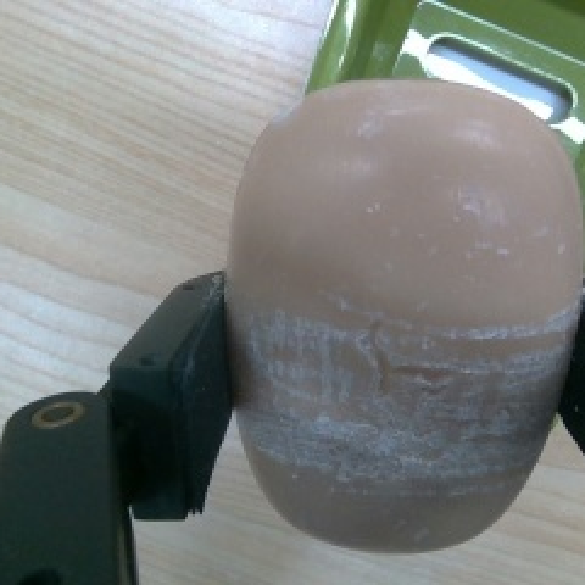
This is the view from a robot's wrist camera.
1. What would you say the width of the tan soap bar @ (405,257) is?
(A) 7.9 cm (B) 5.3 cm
B
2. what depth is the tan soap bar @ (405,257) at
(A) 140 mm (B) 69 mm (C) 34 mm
B
